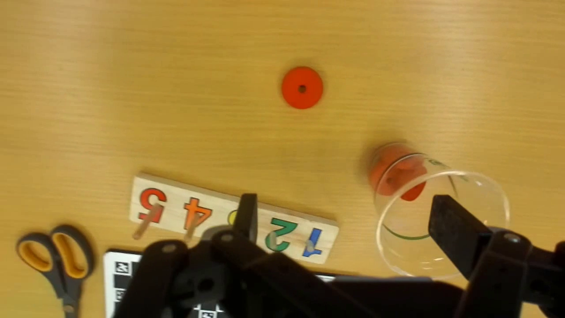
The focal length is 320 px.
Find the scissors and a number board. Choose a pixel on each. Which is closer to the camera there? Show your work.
Scissors: pixel (69, 287), depth ≈ 37.1 cm
Number board: pixel (220, 205), depth ≈ 33.3 cm
Compare the depths: 33.3 < 37.1
Answer: number board
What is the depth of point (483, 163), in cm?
32.5
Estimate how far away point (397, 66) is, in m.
0.285
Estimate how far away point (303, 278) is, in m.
0.088
